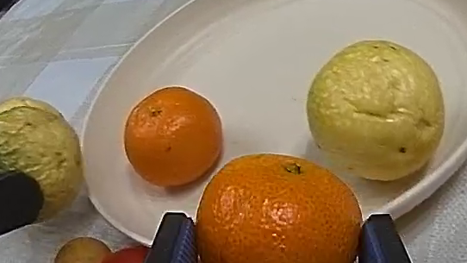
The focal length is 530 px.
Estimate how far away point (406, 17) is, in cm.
26.6
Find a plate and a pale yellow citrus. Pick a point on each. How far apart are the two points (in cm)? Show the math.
Plate: at (295, 7), depth ~ 31.1 cm
Pale yellow citrus: at (377, 110), depth ~ 16.9 cm
Difference across the image ~ 6.2 cm
Depth difference = 31.1 - 16.9 = 14.2 cm
Total distance = sqrt(difference across the image**2 + depth difference**2) = sqrt(6.2**2 + 14.2**2) = 15.5 cm
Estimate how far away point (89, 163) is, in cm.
23.1
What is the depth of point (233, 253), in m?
0.12
